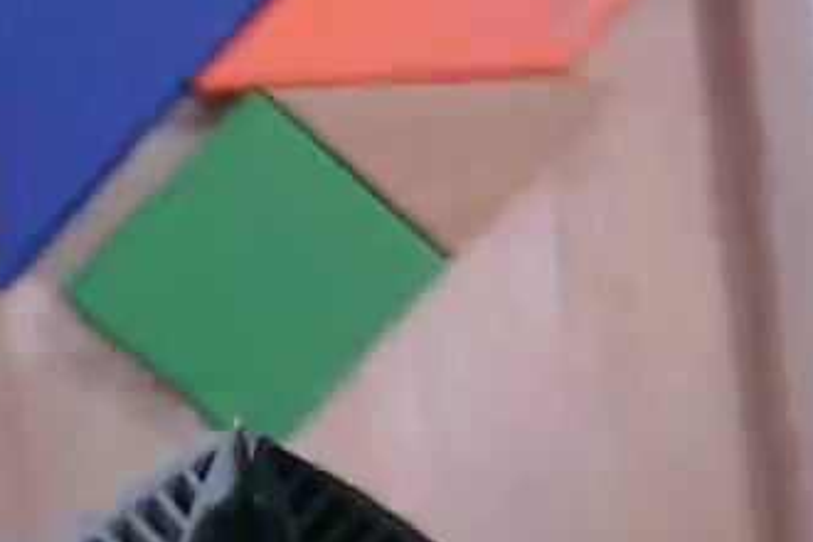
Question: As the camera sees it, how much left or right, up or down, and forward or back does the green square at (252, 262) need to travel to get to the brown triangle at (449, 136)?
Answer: 24mm right; 16mm up; 1mm forward

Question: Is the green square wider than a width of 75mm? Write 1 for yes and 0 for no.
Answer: 0

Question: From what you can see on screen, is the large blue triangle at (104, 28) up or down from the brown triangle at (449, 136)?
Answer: up

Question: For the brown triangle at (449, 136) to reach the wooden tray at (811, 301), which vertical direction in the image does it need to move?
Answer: down

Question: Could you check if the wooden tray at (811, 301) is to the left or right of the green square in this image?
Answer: right

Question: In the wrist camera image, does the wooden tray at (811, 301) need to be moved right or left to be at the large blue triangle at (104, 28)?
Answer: left

